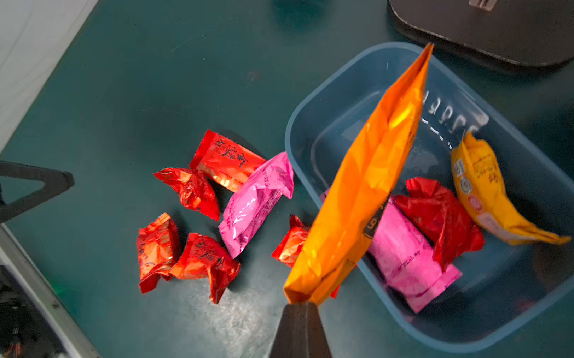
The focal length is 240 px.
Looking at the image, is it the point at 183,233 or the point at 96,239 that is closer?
the point at 183,233

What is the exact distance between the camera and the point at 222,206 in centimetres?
32.4

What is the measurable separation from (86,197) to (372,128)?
18.65 inches

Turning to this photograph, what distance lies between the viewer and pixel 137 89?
423mm

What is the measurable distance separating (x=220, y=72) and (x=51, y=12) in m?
0.36

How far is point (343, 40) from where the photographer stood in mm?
348

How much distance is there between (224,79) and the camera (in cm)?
38.2

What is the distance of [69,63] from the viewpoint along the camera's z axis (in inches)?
19.27

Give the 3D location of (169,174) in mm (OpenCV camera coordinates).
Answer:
(-145, -5, 293)

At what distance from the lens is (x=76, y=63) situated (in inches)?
19.07

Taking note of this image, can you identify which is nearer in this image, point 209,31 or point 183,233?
point 183,233

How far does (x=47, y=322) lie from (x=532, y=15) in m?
0.72

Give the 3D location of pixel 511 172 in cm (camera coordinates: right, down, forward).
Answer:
(20.6, -0.5, 22.0)

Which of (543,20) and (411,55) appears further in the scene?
(543,20)

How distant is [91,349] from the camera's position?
0.32 meters

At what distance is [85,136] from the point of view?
1.397ft

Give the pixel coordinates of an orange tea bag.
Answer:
(359, 184)

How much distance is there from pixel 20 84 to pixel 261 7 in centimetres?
47.7
